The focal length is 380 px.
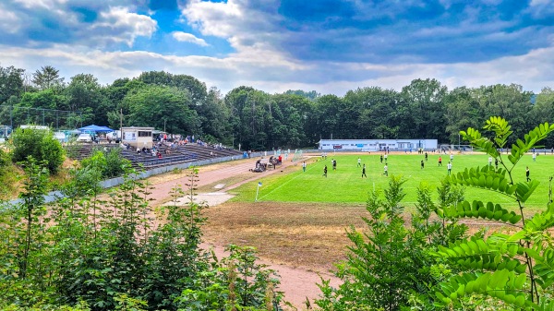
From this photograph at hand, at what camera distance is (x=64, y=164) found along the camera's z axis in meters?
41.8

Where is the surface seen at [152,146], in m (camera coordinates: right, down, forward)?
(-21.49, -1.60, 65.00)

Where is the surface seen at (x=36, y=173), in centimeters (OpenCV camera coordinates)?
(-567, 41, 885)

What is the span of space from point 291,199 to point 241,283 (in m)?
25.9

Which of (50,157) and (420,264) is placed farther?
(50,157)

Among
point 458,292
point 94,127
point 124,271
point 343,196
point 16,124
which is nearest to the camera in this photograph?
point 458,292

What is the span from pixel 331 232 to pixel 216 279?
53.3ft

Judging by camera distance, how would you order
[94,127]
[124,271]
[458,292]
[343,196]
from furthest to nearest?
[94,127] → [343,196] → [124,271] → [458,292]

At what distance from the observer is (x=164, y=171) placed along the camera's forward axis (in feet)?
168

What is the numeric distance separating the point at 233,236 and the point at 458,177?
18.6m

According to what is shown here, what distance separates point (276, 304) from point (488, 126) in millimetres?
4270

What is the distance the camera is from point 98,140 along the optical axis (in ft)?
200

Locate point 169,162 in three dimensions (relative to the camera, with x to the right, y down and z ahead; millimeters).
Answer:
(-16046, 1102, 56031)

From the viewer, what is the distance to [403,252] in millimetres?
6691

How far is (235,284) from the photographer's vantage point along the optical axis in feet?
20.8

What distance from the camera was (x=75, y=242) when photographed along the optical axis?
8.21m

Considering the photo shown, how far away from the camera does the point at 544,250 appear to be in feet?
11.3

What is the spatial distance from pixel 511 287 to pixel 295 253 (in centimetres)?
1586

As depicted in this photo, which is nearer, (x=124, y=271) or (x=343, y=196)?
(x=124, y=271)

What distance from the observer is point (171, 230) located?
27.9 ft

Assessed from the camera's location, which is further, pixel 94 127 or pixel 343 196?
pixel 94 127

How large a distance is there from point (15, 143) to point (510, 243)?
41.6 m

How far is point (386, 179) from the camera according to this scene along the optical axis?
41.2 m
